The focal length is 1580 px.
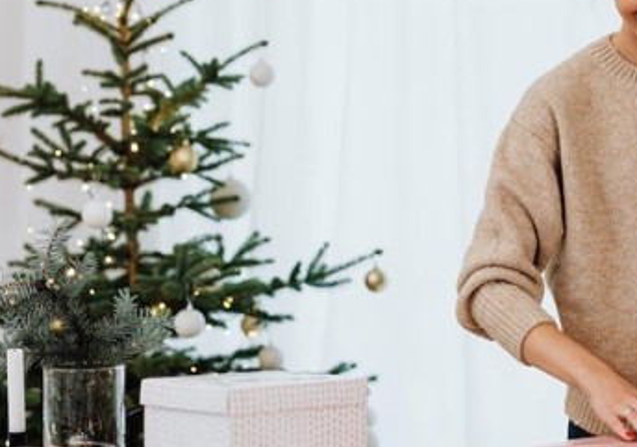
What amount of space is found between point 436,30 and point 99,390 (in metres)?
2.21

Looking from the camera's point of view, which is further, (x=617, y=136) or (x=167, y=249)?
(x=167, y=249)

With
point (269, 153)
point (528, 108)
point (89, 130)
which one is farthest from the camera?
point (269, 153)

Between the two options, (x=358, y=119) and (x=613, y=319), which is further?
(x=358, y=119)

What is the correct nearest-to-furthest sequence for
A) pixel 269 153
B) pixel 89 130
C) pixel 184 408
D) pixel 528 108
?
pixel 184 408 → pixel 528 108 → pixel 89 130 → pixel 269 153

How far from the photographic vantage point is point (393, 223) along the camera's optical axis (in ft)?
12.8

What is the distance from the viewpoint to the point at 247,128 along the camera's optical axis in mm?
4022

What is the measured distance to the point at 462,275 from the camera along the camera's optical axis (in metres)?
1.87

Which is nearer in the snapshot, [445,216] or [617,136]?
[617,136]

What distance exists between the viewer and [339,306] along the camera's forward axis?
156 inches

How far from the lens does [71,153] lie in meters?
3.36

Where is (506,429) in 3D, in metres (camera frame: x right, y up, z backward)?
(0.45, -0.49, -3.79)

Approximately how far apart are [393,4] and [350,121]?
31 cm

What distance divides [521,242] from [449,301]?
200cm

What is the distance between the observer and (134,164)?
3.37 metres

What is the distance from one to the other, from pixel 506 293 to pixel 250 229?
2.25 metres

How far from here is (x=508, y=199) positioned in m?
1.90

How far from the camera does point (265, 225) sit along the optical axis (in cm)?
402

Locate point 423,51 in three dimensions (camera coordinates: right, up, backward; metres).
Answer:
(0.26, 0.42, -3.89)

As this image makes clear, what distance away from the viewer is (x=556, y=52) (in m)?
3.77

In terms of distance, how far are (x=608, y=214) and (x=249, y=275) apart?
2.14 metres

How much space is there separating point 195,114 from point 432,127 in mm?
609

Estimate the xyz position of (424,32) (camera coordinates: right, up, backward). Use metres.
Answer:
(0.26, 0.47, -3.88)
